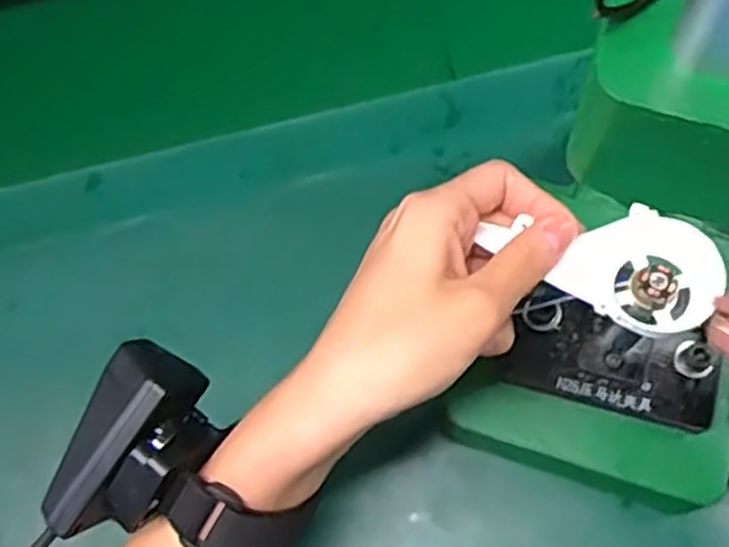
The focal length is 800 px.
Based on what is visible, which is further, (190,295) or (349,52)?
(349,52)

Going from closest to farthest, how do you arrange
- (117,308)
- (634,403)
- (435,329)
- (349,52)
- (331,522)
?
(435,329) → (634,403) → (331,522) → (117,308) → (349,52)

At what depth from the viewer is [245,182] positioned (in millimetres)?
460

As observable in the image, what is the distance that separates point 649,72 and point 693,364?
10.13 inches

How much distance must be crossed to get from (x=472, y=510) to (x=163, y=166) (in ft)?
0.841

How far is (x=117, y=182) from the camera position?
471 millimetres

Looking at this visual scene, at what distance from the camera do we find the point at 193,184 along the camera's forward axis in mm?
462

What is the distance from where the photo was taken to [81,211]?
46.6 centimetres

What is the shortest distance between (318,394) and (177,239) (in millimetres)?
213

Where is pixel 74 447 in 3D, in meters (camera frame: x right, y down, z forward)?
(-0.106, 0.064, 0.297)

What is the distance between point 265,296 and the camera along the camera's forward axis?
46.2cm

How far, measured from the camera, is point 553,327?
1.200ft

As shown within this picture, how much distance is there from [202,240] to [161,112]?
0.308m

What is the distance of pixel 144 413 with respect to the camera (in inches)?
11.03

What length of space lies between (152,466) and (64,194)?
0.247 meters

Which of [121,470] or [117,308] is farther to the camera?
[117,308]

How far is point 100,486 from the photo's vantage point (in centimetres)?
28.8

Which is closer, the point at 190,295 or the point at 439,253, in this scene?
the point at 439,253

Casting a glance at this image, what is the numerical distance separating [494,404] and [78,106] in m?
0.461

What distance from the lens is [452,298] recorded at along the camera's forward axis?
0.266 meters

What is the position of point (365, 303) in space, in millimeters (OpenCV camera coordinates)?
(0, 11, 278)

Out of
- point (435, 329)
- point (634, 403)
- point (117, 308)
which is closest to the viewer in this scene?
point (435, 329)

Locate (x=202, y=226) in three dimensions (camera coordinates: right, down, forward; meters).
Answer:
(-0.091, -0.026, 0.457)
